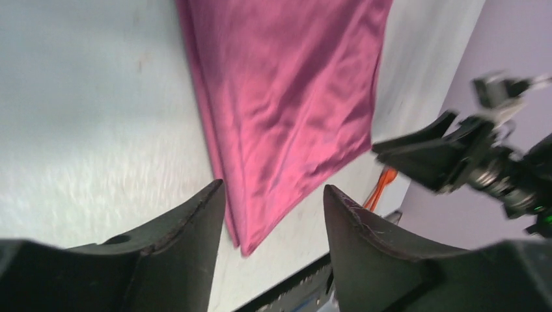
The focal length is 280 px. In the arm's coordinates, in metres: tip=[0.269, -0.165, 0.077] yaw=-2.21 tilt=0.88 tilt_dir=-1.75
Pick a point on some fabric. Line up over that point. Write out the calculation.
Fabric: pixel (284, 54)
Going straight down, the gripper lands at: (197, 146)
Offset right in the picture: about 0.086 m
Offset up in the picture: about 0.049 m
Picture right, in the arm's axes = (cos(yaw), sin(yaw)) = (cos(-2.21), sin(-2.21)) = (-0.597, -0.803)
Picture up, in the arm's axes = (-sin(yaw), cos(yaw)) = (0.803, -0.597)
Move = offset right * picture right + offset up * picture up = 0.086 * (-0.597, -0.803) + 0.049 * (0.803, -0.597) = (-0.012, -0.098) m
Goal = tip + move = (0.269, -0.165) + (-0.012, -0.098) = (0.257, -0.263) m
Distance to move = sqrt((-0.012)^2 + (-0.098)^2) = 0.099 m
Lined up before the move (within 0.02 m)? 0.099 >= 0.02, so no
